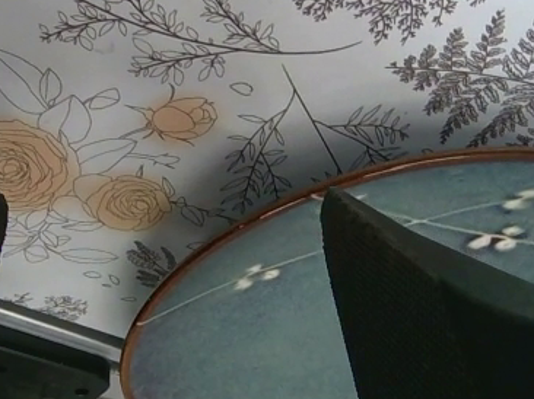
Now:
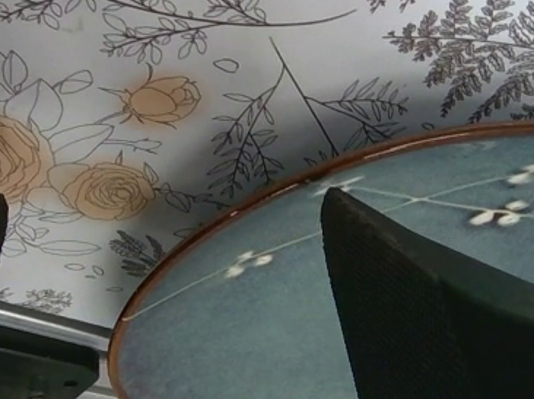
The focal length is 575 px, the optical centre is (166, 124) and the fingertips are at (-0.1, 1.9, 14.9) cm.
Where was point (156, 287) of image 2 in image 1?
[168, 295]
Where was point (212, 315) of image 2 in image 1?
[220, 327]
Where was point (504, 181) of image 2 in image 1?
[499, 206]
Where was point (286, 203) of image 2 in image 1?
[293, 218]
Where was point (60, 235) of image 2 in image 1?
[81, 243]
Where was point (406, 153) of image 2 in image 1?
[405, 173]
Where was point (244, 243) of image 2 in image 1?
[252, 256]
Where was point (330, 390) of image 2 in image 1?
out of view
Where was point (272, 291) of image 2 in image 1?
[278, 307]
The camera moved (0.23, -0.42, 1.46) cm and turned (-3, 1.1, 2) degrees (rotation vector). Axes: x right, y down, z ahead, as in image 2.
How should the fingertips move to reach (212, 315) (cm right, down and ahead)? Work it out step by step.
Match in image 1: (220, 327)
Lens distortion: small
Corrected for the turn = (220, 327) rotated by (3, -1.1, -2) degrees = (214, 292)
Shift in y = 292 − 315 = -23 px
Pixels from centre = 292 − 124 = 168 px
Depth = (focal length × move down − pixels from centre × move ahead) ÷ shift = (575 × (-0.42) − 168 × 1.46) ÷ (-23) = (-241.5 − 245.28) ÷ (-23) = -486.78 ÷ (-23) = 21.2 cm
Right of the camera = (x − centre x) × depth ÷ focal length = (212 − 166) × 21.2 ÷ 575 = 1.7 cm
Down from the camera = (y − centre y) × depth ÷ focal length = (315 − 124) × 21.2 ÷ 575 = 7.0 cm
From the fingertips = (right, down, depth) − fingertips = (1.7, 7.0, 21.2) − (-0.1, 1.9, 14.9) = (1.8, 5.1, 6.3) cm
Would the fingertips close on that exact spot? no
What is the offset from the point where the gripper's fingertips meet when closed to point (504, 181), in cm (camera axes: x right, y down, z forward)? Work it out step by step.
Match in image 1: (499, 206)
Lens distortion: small
Corrected for the turn = (499, 206) rotated by (3, -1.1, -2) degrees = (485, 164)
Shift in x = 485 − 504 = -19 px
Pixels from centre = 485 − 166 = 319 px
Depth = (focal length × move right − pixels from centre × move ahead) ÷ shift = (575 × 0.23 − 319 × 1.46) ÷ (-19) = (132.25 − 465.74) ÷ (-19) = -333.49 ÷ (-19) = 17.6 cm
Right of the camera = (x − centre x) × depth ÷ focal length = (504 − 166) × 17.6 ÷ 575 = 10.3 cm
Down from the camera = (y − centre y) × depth ÷ focal length = (181 − 124) × 17.6 ÷ 575 = 1.7 cm
From the fingertips = (right, down, depth) − fingertips = (10.3, 1.7, 17.6) − (-0.1, 1.9, 14.9) = (10.4, -0.2, 2.7) cm
Would the fingertips close on that exact spot? no
